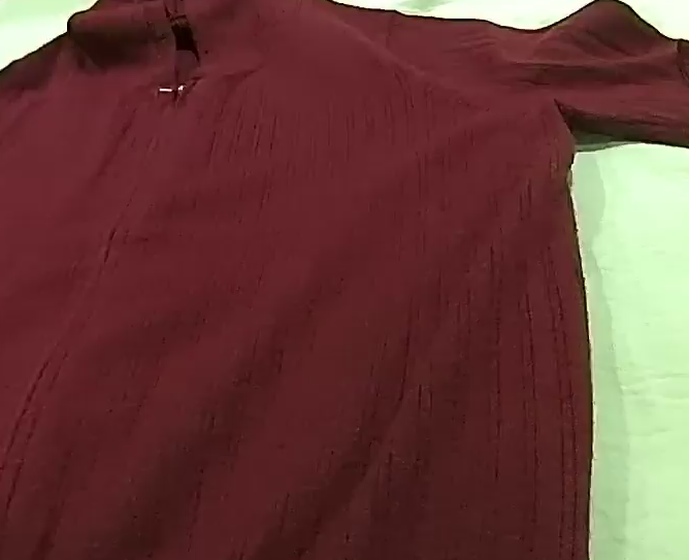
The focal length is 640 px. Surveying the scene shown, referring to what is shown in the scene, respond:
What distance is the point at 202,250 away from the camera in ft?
1.058

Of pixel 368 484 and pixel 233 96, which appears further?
pixel 233 96

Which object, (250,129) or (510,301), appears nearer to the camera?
(510,301)

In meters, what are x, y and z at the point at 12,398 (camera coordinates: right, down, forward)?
(-0.152, 0.051, 0.263)

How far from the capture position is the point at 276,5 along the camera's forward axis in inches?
18.74

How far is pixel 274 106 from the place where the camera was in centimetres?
40.9

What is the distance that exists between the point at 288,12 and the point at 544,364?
0.355m

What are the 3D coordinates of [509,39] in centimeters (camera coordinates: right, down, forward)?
(11.7, -16.7, 41.1)

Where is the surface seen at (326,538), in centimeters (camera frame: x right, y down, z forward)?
(-0.4, 8.4, 19.8)

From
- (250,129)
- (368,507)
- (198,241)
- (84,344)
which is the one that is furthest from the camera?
(250,129)

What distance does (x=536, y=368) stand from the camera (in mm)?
229

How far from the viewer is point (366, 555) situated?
0.625 ft

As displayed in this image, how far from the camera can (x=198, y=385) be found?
0.856ft

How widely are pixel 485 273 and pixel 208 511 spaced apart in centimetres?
14.8

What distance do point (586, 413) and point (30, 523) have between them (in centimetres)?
21.6

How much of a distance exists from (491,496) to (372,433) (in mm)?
50

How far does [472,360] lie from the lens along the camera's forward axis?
237 millimetres

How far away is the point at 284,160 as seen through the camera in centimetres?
36.8

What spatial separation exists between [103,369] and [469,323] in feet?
0.528

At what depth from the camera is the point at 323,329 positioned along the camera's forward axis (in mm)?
270

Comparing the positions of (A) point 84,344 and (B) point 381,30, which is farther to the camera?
(B) point 381,30

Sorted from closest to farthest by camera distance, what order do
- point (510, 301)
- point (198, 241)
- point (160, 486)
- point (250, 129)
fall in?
point (160, 486), point (510, 301), point (198, 241), point (250, 129)

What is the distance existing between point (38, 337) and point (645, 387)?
27.6 centimetres
